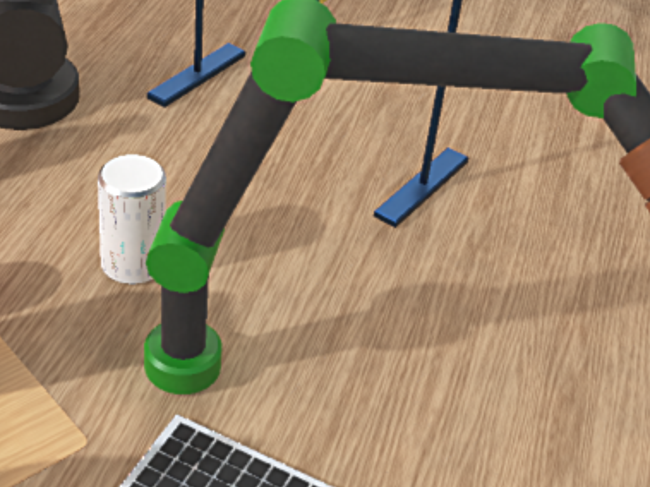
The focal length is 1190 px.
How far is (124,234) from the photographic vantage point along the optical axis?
1.164 meters

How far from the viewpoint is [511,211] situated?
1.362 m

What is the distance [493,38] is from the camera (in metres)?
0.938

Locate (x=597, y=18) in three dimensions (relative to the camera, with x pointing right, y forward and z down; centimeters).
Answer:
(39.3, 171.8, -32.5)

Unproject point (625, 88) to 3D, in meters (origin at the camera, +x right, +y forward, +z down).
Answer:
(0.243, 0.966, -0.126)

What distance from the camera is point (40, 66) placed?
135.0 cm

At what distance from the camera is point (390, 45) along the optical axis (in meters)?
0.893

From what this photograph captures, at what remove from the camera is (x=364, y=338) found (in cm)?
118.7

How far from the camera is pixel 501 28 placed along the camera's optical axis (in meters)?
1.671

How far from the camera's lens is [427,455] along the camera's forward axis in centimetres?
108.4

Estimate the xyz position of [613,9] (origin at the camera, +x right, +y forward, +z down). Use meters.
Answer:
(0.421, 1.741, -0.342)

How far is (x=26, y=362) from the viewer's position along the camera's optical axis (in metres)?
1.120
